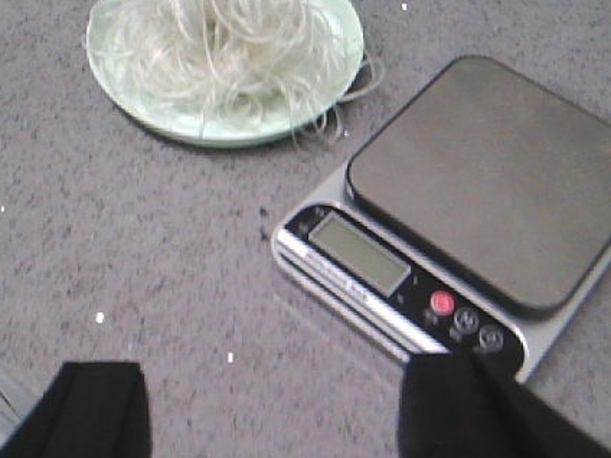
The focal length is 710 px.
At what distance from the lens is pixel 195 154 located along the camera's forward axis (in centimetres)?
43.9

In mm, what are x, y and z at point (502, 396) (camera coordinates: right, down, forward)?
(26, 22, 98)

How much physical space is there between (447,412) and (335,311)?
0.29 m

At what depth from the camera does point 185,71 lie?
42.9 cm

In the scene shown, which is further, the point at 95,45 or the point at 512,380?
the point at 95,45

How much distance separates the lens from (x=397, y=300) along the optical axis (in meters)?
0.37

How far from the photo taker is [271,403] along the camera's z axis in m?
0.36

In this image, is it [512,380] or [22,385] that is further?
[22,385]

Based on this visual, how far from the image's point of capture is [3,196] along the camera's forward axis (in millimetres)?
409

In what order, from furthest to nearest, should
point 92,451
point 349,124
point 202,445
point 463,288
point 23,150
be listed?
point 349,124, point 23,150, point 463,288, point 202,445, point 92,451

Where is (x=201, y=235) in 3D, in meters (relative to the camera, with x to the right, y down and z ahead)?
(-0.061, 0.004, 0.408)

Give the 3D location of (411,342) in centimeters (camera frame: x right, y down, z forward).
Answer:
(5.3, 5.7, 36.1)

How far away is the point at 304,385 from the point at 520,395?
0.903 feet

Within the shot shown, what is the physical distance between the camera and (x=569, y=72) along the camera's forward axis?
50.8cm

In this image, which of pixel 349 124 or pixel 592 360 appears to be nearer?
pixel 592 360

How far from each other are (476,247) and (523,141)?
8.1 cm

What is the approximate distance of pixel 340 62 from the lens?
1.518 feet

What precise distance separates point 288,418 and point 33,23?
32.9 centimetres

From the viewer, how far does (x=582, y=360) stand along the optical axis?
388 mm

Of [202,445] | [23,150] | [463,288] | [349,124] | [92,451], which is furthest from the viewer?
[349,124]

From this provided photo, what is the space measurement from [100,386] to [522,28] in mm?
488

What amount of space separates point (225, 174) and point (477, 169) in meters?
0.15

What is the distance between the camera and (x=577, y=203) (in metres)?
0.40
